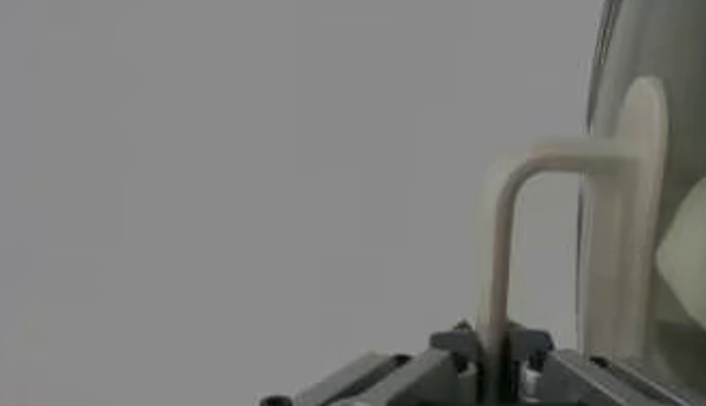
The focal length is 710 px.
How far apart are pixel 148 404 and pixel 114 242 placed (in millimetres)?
126

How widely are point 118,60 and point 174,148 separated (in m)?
0.07

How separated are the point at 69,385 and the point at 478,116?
351 millimetres

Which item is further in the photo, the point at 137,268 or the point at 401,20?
the point at 137,268

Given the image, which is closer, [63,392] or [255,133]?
[255,133]

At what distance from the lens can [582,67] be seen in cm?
47.3

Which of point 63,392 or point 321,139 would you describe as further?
point 63,392

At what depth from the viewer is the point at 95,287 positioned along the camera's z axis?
0.53 meters

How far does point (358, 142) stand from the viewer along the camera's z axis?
496 millimetres

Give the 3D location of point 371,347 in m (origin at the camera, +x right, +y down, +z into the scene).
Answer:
(0.015, 0.106, 0.532)

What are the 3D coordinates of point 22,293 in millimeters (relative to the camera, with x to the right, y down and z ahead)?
(-225, 62, 530)

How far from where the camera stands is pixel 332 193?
50.6 cm

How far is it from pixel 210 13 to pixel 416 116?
0.499 feet

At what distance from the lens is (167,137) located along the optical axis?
0.50 meters

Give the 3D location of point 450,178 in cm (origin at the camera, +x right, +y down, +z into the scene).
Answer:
(7.0, -1.8, 49.9)

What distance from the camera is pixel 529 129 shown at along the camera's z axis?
48.7cm

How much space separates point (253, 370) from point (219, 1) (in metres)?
0.27

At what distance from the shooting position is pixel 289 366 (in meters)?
0.54

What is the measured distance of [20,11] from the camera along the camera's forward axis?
0.48 metres

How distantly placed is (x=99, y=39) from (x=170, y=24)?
47 mm

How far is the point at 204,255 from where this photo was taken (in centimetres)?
51.6
